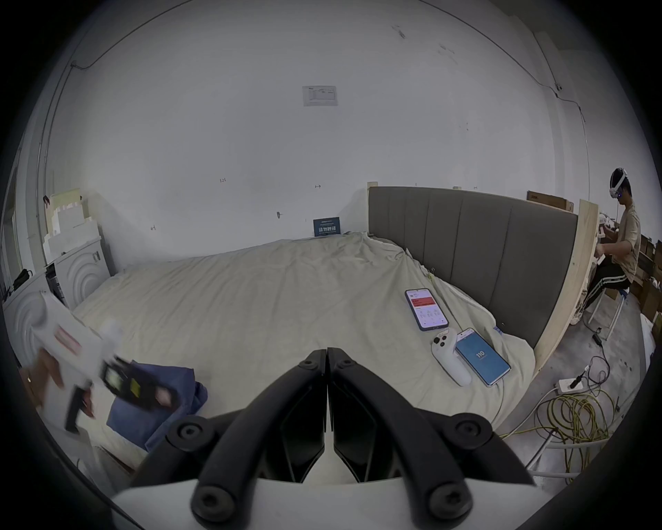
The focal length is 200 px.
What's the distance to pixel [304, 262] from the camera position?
0.835 meters.
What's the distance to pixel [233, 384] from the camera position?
0.313 meters.
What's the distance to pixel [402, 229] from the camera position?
0.804 meters.
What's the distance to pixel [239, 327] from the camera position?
0.473 meters.
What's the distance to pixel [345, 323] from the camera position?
0.473 meters.
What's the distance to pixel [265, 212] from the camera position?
1.185 meters.
